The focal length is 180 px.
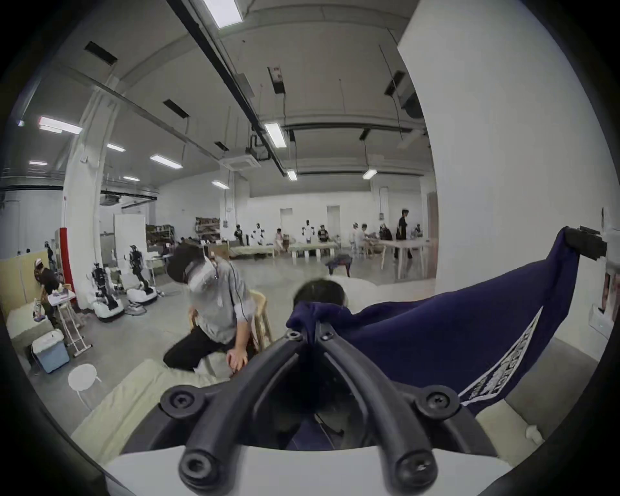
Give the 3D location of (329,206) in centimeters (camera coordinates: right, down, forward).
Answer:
(87.1, -187.1, 804.3)

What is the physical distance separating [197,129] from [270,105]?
9.465 feet

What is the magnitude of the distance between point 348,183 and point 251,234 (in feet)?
16.37

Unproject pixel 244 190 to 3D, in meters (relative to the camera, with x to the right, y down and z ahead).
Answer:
(-3.034, -2.693, 7.920)

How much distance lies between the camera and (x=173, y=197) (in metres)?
7.54

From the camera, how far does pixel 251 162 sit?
4.81m

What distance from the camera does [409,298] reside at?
2758 millimetres

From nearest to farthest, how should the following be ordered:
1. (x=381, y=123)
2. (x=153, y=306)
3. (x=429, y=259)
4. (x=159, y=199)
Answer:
(x=153, y=306), (x=429, y=259), (x=381, y=123), (x=159, y=199)

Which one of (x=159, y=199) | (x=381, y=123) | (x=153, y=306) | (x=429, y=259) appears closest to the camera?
(x=153, y=306)

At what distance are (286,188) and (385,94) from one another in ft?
18.23

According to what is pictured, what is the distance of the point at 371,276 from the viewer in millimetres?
4480

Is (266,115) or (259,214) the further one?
(259,214)

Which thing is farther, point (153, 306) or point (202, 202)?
point (202, 202)

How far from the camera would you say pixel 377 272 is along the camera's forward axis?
4867 mm

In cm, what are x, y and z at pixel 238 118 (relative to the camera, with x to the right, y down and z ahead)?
(-240.1, -438.9, 485.3)

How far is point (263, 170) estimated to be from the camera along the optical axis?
7.87 metres

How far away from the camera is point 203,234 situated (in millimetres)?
7861

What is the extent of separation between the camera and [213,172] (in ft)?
25.36

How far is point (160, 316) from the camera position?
7.379 feet

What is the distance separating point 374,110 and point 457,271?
6243mm

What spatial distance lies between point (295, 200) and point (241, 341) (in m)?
7.57

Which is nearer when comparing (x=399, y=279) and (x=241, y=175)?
(x=399, y=279)

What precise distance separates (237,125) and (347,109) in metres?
3.88
